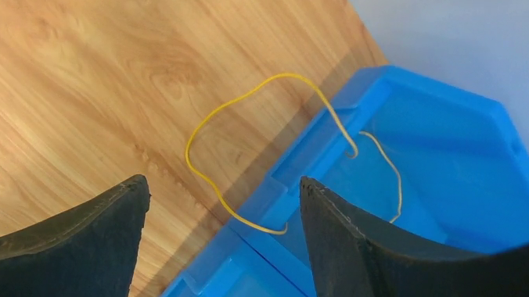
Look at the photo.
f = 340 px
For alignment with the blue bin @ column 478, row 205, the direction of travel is right.
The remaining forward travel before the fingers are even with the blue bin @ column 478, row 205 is 2.0 inches.
